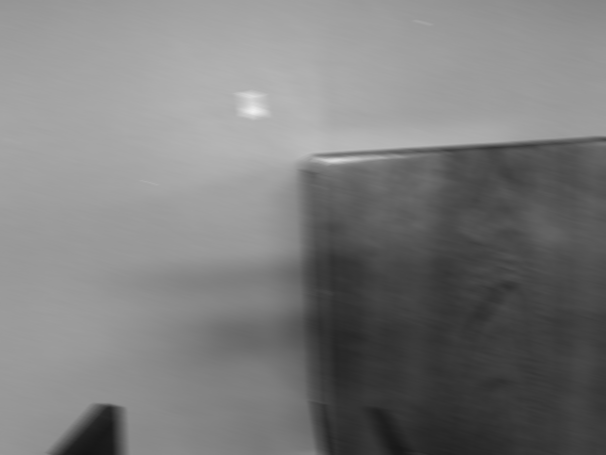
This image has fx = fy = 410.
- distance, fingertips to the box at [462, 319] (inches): 10.2
